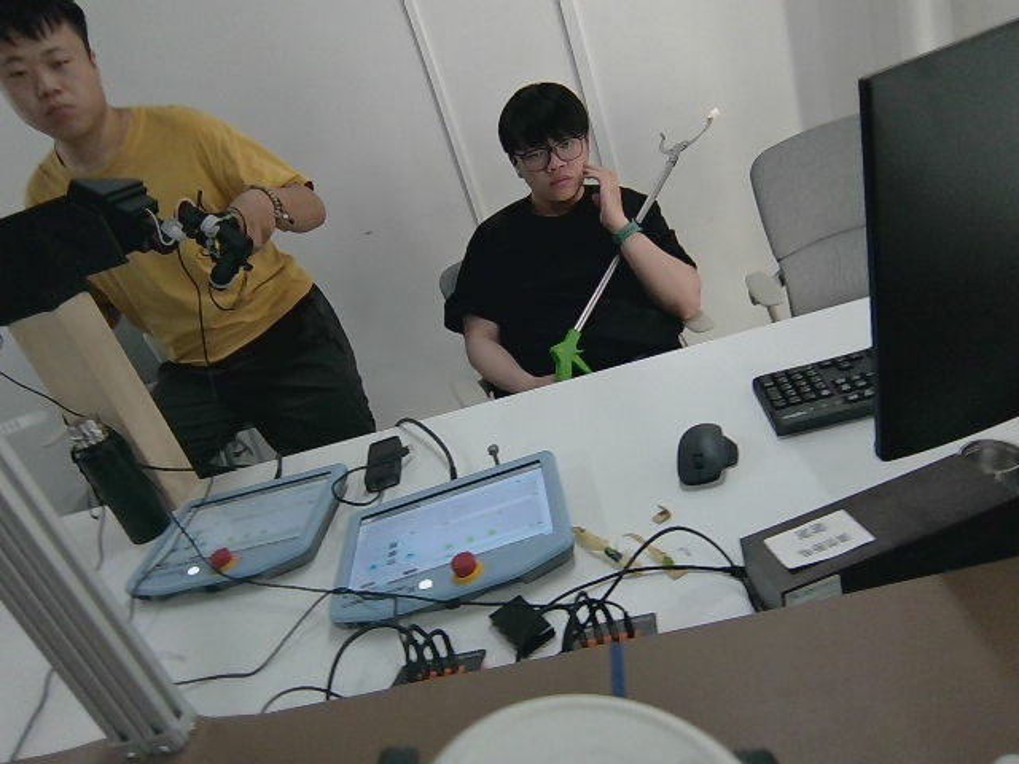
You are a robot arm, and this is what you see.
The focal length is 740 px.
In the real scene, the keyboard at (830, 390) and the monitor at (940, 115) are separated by 50.7 centimetres, point to point.
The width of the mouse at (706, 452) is 7.3 centimetres.
